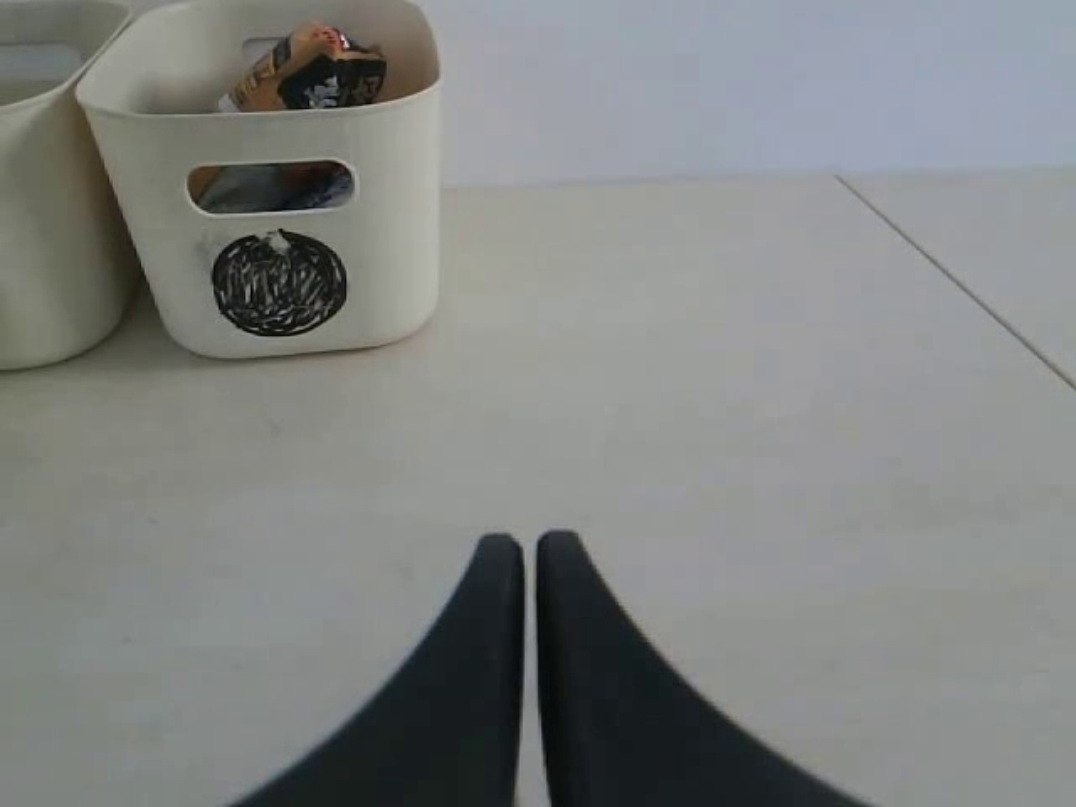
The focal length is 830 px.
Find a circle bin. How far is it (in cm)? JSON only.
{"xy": [389, 202], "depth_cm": 42.2}
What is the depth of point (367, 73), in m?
0.55
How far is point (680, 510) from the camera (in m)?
0.38
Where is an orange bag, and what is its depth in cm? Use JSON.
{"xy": [311, 69], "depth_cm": 45.5}
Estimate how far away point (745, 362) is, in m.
0.47
